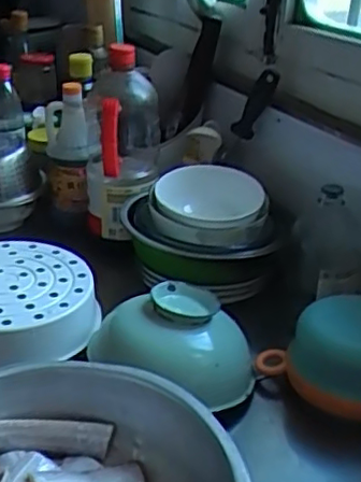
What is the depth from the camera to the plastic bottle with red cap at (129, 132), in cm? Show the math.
Edge pixels: (121, 43), (124, 241)
Actual size across the view: about 27.7 cm
Apparent size = sqrt((124 - 121)^2 + (241 - 43)^2) = 198 px
Focal length: about 660 px
Distance from the camera = focal length * actual size / apparent size = 660 * 27.7 / 198 = 92.3 cm
